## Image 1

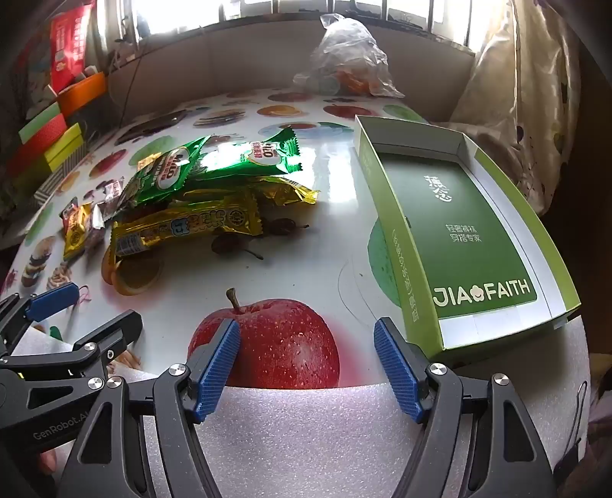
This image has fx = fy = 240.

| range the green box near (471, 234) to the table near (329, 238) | 4.7 inches |
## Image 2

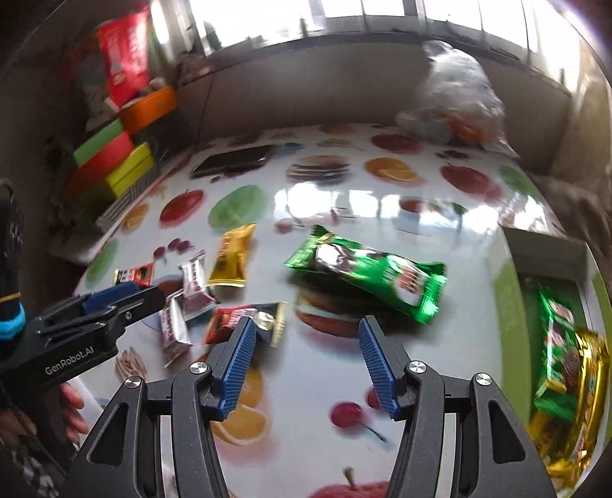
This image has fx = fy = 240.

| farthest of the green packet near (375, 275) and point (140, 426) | the green packet near (375, 275) |
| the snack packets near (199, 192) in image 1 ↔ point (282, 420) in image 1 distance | 5.9 inches |
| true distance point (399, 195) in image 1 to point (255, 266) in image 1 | 5.2 inches |
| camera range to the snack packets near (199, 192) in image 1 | 5.9 inches |
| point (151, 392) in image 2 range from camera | 2.5 inches |
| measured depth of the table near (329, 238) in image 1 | 6.3 inches |
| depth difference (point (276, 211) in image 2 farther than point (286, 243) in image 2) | 1.5 inches |
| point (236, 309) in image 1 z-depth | 5.1 inches |
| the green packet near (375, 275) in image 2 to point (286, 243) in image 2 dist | 3.8 inches |
